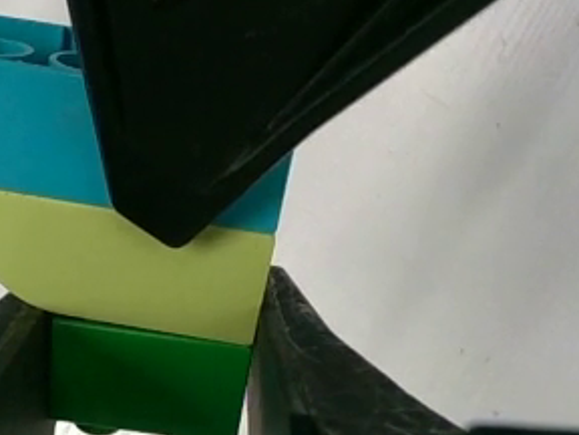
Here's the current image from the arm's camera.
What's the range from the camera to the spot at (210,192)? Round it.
0.10 m

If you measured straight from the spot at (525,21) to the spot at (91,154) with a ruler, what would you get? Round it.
0.27 m

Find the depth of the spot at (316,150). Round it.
0.33 m

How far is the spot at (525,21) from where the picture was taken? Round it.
0.33 m

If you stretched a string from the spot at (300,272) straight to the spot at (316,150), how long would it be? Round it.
0.05 m

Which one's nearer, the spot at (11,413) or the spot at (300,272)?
the spot at (11,413)

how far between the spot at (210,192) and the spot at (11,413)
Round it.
0.04 m

